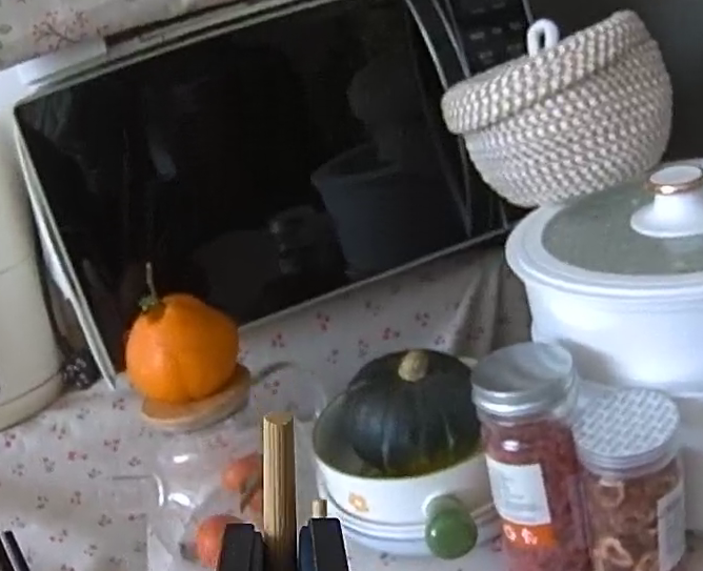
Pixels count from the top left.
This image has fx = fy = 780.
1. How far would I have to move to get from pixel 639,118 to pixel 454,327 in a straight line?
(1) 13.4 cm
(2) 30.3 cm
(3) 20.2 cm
2
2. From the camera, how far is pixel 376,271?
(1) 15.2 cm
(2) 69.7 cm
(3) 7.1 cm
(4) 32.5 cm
2
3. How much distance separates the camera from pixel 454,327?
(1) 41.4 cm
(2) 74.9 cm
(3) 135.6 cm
2
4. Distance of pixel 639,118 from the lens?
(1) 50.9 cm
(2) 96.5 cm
1
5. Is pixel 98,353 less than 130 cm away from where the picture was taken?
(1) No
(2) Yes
2
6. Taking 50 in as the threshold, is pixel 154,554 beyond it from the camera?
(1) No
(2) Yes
1
